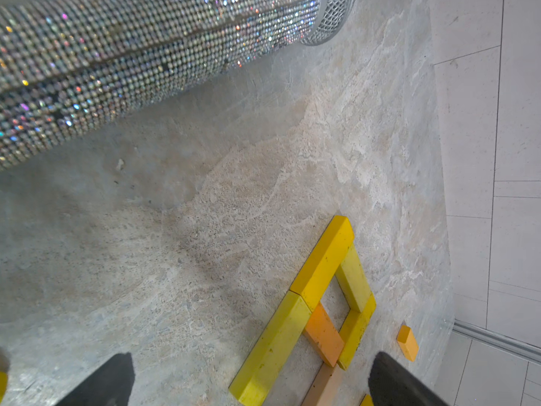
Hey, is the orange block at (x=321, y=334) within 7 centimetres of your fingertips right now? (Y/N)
N
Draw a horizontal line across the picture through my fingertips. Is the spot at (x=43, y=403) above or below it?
below
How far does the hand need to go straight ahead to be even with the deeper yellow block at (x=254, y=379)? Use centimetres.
5.4 centimetres
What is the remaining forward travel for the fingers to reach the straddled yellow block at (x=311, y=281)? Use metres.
0.109 metres
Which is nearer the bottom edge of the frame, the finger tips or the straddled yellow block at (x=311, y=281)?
the finger tips
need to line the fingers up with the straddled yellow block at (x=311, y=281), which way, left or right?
right
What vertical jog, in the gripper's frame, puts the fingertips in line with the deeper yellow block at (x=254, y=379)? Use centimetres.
9.6 centimetres down
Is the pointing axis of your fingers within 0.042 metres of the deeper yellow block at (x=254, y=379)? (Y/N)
N
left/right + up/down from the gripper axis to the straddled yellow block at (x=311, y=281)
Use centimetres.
5.3 centimetres to the right, 5.6 centimetres down
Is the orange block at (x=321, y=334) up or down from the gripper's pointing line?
down
